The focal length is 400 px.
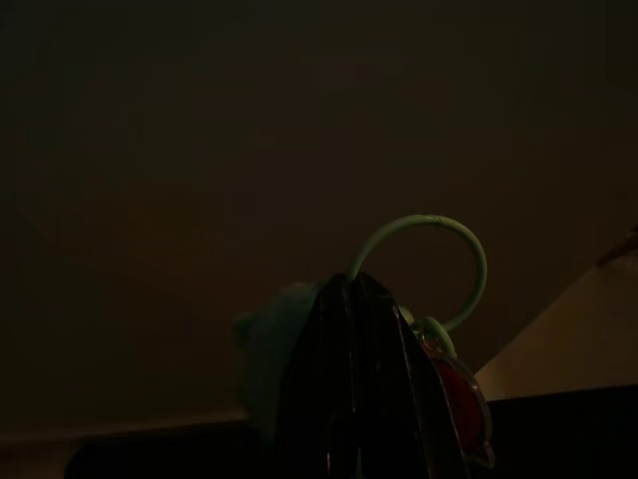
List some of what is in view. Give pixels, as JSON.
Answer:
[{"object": "green ring", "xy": [432, 262]}]

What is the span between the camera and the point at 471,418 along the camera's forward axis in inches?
3.79

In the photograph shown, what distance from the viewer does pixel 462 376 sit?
0.327 feet

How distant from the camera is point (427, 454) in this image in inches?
2.66

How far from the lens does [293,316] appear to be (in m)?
0.11
